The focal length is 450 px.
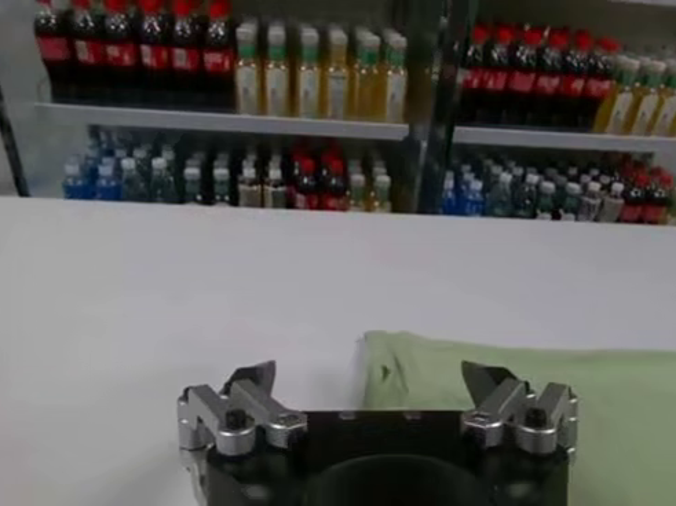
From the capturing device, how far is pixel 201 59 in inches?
41.74

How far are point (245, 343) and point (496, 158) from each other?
1.282 metres

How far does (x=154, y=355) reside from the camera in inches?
11.64

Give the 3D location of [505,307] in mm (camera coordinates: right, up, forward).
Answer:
(137, -44, 365)

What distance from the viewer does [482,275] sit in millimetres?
402

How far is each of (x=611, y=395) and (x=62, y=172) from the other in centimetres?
129.7

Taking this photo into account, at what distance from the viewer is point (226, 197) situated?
1.219 metres

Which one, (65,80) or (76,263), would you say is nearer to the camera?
(76,263)

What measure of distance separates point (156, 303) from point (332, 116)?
2.952ft

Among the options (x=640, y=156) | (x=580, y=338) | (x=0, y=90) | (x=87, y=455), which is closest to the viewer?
(x=87, y=455)

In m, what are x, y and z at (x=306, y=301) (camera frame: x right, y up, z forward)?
(-0.025, -0.038, 0.354)

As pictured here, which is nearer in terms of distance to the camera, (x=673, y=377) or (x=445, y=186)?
(x=673, y=377)

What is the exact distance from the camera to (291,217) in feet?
1.515

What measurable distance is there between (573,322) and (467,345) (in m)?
0.101

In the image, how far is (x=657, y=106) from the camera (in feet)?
3.949

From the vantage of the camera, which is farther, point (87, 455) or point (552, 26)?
point (552, 26)

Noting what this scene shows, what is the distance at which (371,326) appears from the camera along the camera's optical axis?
33.4 centimetres

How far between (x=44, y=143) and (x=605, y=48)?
4.672ft

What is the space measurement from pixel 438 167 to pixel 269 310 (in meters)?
0.872

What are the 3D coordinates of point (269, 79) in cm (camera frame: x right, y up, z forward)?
(-16.5, 41.7, 109.0)

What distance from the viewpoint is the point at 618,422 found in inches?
10.83

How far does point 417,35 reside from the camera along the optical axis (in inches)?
42.65

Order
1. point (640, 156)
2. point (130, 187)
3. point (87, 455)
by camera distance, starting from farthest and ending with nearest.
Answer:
point (640, 156), point (130, 187), point (87, 455)
